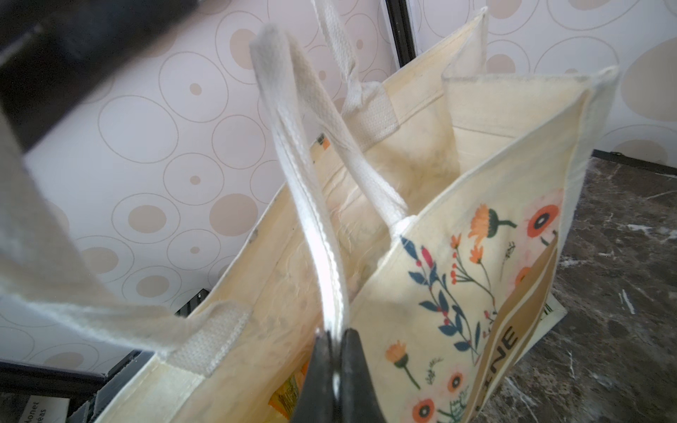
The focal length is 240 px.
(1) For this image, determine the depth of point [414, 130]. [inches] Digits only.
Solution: 7.3
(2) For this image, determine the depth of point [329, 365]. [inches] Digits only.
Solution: 2.8
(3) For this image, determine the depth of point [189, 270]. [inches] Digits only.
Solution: 21.3
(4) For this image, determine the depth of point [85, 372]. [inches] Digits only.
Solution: 21.1
